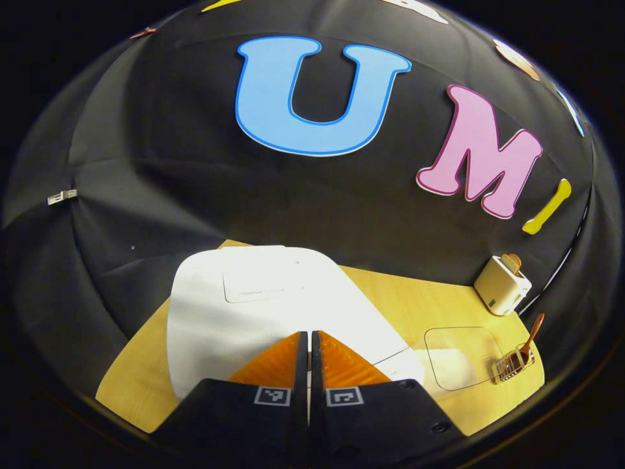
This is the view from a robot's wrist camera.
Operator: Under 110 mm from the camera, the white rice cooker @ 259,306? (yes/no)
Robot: no
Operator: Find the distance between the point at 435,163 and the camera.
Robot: about 350 mm
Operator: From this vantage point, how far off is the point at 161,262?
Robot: about 553 mm
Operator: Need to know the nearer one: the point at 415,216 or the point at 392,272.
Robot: the point at 415,216
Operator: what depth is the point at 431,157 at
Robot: about 346 mm
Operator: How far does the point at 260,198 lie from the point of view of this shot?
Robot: about 457 mm
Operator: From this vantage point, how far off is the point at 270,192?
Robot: about 445 mm
